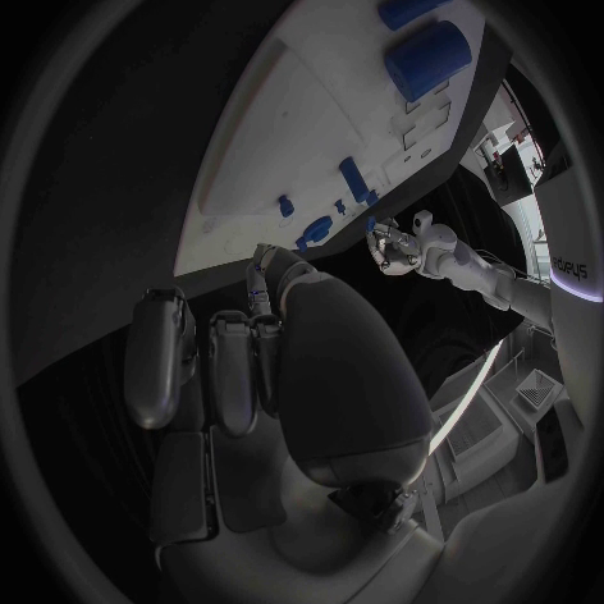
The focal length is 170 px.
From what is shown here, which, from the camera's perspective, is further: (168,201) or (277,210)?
(277,210)

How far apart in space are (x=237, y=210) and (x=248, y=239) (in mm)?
92

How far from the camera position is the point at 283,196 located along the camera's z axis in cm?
15.2

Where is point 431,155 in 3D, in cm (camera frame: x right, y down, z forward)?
(24.9, -22.3, 22.6)

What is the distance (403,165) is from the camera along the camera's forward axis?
9.08 inches

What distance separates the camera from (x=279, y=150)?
0.10m

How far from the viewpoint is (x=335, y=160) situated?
0.14 meters

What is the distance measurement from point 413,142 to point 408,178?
0.23 meters

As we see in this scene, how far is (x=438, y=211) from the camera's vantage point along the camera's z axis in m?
1.01

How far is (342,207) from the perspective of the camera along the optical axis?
10.46 inches

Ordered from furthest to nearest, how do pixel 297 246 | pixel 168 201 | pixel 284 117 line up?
pixel 297 246 > pixel 168 201 > pixel 284 117

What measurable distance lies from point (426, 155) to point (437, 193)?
1.25 m

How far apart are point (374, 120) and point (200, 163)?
0.16 meters

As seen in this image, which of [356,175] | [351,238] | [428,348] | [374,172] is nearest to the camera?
[356,175]

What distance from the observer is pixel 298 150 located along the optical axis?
0.11 metres

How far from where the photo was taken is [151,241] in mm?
119

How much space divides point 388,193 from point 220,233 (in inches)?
15.37

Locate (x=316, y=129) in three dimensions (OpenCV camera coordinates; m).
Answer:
(0.011, -0.099, 0.100)

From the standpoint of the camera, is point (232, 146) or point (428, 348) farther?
point (428, 348)

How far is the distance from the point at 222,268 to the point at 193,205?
151 mm

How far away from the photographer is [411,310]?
0.96 metres

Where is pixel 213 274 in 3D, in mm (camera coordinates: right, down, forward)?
(-147, -37, 260)
